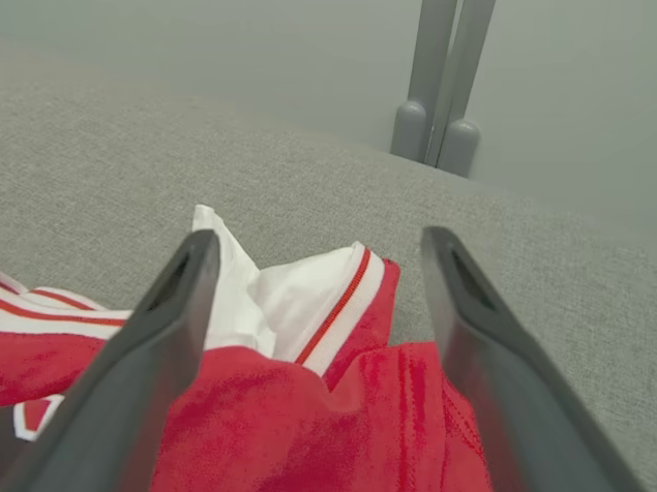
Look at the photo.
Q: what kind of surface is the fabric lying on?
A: It's lying on a flat, speckled grey surface that looks like carpet or felt.
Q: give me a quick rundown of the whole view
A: Two blurry grey gripper fingers come in from the bottom corners, over a heap of bright red and white fabric with striped trim. Behind the heap is a bare speckled grey surface. At the back there's a plain pale grey wall or panel with grey upright bars in front of it.
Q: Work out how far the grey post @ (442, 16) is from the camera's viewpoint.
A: It's roughly 55.0 cm from the lens.
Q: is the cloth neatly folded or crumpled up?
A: It's crumpled, bunched up in a loose heap.
